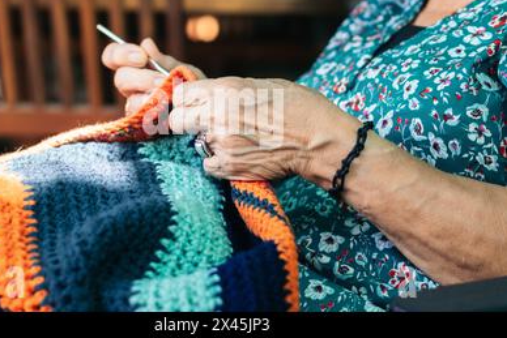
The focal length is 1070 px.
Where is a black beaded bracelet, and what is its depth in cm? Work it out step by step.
Position in the image: (349, 159)
Edge pixels: (332, 196), (369, 122)
Size in pixels = sqrt((369 - 332)^2 + (196 - 122)^2) = 83 px
Actual size: about 6.3 cm
Distance from the camera = focal length * actual size / size in pixels = 1070 * 6.3 / 83 = 81.2 cm
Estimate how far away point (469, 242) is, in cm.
79.5
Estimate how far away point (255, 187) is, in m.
0.830
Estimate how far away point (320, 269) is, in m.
0.879
